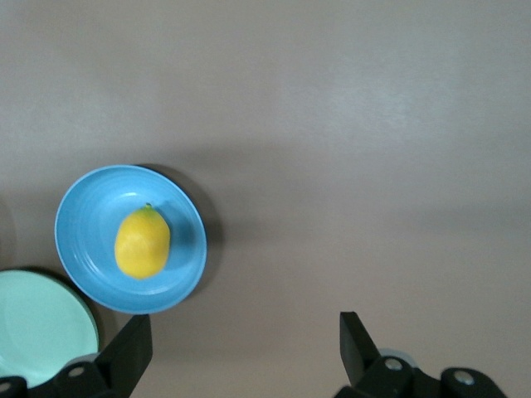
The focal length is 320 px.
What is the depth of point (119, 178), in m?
0.40
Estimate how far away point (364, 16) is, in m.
0.35
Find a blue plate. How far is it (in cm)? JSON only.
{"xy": [90, 212], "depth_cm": 41.3}
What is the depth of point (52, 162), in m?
0.41
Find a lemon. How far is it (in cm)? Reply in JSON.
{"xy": [143, 242], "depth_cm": 36.3}
